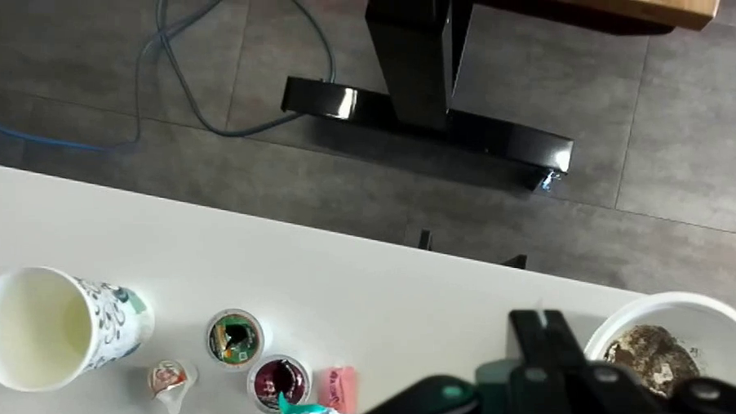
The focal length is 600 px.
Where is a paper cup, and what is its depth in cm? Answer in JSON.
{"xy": [59, 323], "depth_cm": 48.9}
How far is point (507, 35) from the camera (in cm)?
137.7
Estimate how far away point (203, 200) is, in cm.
140.1
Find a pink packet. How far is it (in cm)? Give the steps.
Position in the image: (339, 382)
Edge pixels: (337, 411), (338, 367)
Apparent size = sqrt((338 - 337)^2 + (411 - 367)^2) = 44 px
Real size ≈ 3.8 cm
Depth = focal length * real size / apparent size = 600 * 3.8 / 44 = 51.8 cm
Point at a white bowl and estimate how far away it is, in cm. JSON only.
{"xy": [704, 323], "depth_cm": 48.0}
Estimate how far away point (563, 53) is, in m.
1.37
